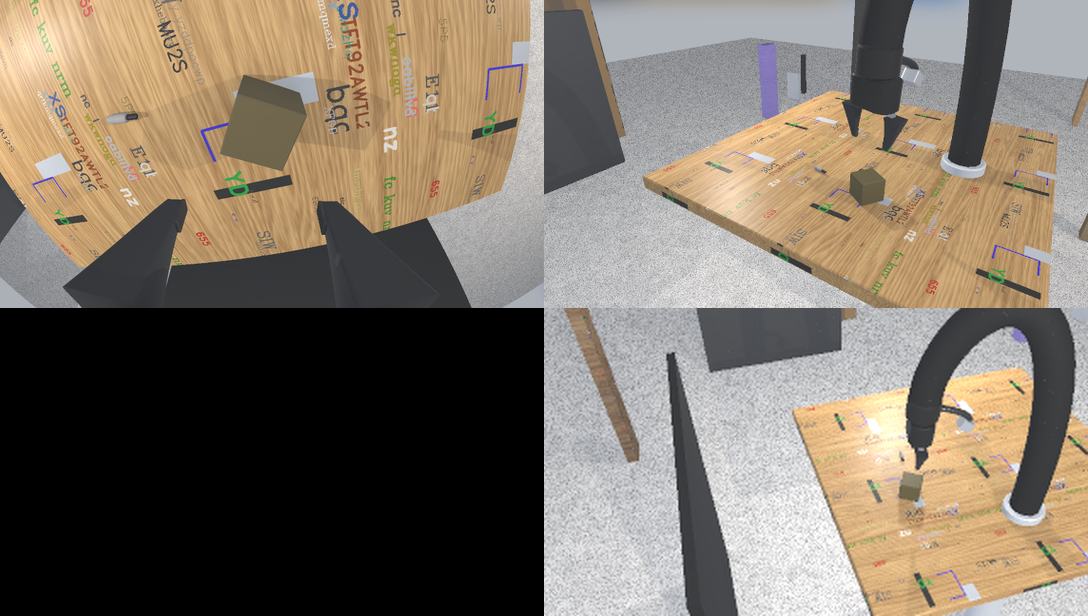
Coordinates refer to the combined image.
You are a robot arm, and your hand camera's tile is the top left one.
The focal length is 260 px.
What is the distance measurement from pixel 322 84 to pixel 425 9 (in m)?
0.11

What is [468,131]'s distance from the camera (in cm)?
22.6

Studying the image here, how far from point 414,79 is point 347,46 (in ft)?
0.22

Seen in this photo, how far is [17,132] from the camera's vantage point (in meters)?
0.22

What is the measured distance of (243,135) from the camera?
17.5 centimetres

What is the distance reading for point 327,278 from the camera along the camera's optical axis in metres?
0.56

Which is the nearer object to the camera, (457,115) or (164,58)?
(164,58)

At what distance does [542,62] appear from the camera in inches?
29.07

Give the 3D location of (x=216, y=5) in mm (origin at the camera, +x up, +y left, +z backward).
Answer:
(108, 40, -169)

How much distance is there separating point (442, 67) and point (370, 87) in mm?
74

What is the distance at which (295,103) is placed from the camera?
0.18 meters

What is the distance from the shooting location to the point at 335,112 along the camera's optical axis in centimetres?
21.6

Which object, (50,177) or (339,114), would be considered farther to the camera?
(50,177)

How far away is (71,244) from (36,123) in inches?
8.92

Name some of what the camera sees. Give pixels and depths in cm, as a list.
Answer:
- cube (263, 124): 17.0 cm
- plug (121, 118): 20.5 cm

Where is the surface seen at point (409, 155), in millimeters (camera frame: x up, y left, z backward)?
(-1, -137, -240)

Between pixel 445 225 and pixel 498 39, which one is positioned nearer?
pixel 498 39

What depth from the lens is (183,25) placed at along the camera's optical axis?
17.6cm
